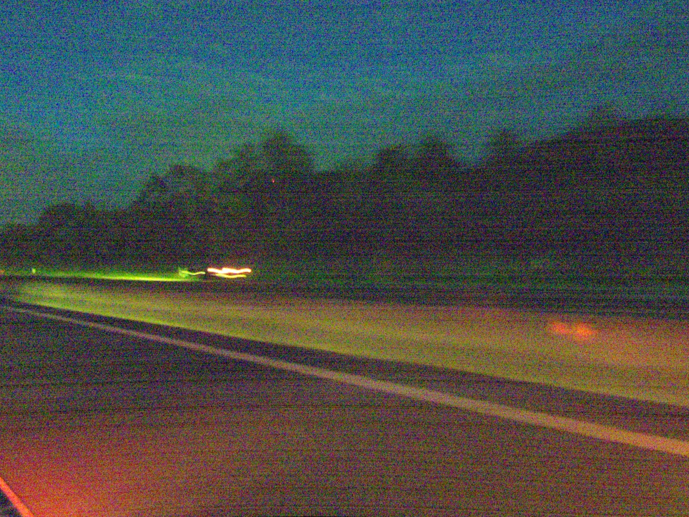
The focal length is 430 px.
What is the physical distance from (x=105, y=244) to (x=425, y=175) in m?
51.9

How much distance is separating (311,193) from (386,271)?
17.2 m

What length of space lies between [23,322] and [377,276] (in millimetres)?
23603

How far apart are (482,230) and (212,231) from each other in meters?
29.5

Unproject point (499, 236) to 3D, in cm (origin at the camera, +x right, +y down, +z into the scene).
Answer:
(1092, -149, 3135)

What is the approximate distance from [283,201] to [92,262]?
41612mm

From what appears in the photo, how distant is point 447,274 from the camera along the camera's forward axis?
29.7 m

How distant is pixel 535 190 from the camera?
3487 cm

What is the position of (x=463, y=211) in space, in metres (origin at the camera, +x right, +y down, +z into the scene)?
(9.88, -3.78, 36.66)

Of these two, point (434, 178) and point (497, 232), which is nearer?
point (497, 232)

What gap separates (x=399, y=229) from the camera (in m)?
33.6

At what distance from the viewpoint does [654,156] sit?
31795 millimetres

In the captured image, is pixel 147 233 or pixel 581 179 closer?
pixel 581 179

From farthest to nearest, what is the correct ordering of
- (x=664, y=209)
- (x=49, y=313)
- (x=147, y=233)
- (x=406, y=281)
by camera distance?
(x=147, y=233), (x=406, y=281), (x=664, y=209), (x=49, y=313)

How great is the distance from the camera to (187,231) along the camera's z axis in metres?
57.4

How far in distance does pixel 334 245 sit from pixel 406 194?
8.57m

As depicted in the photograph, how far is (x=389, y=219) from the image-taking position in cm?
3564

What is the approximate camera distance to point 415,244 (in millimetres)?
32949

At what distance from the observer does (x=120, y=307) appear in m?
12.0

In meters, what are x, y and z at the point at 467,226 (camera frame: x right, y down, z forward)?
(8.51, -2.18, 30.82)

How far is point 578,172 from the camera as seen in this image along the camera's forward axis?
34.8m

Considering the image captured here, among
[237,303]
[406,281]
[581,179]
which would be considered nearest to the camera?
[237,303]

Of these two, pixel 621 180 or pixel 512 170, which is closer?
pixel 621 180
